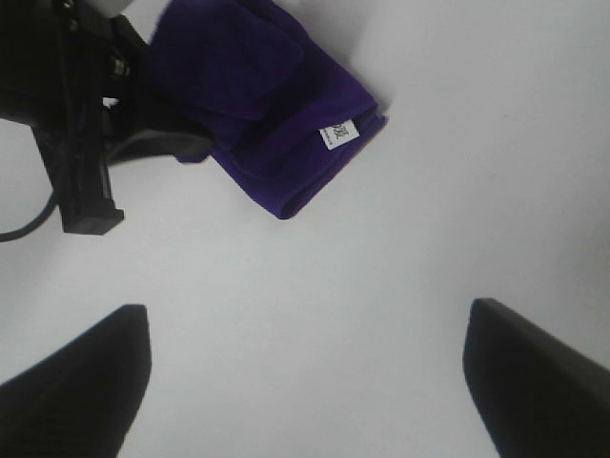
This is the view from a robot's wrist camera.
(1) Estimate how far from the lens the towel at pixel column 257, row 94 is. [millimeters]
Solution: Approximately 310 millimetres
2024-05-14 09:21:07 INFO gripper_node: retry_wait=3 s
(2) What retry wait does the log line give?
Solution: The log line gives a retry wait of 3 s.
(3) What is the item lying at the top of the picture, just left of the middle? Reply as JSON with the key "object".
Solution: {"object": "dark purple cloth"}
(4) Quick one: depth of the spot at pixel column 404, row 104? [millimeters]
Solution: Approximately 324 millimetres
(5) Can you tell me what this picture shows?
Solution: A crumpled dark purple cloth with a small white label lies on a plain pale surface, with black gripper parts at the left and dark blurry shapes in the lower corners.
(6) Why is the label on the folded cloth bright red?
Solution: It isn't red; it's white.
